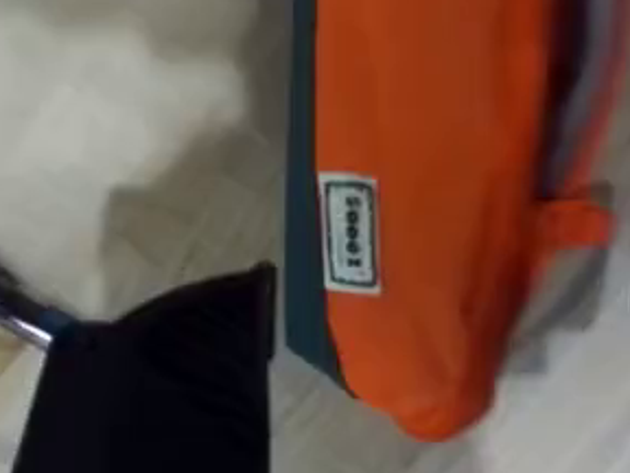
> Figure out the length of the small white label seen at <344, 189>.
37 mm
> What's the distance to the small white label seen at <344, 189> from the camera position?
243 mm
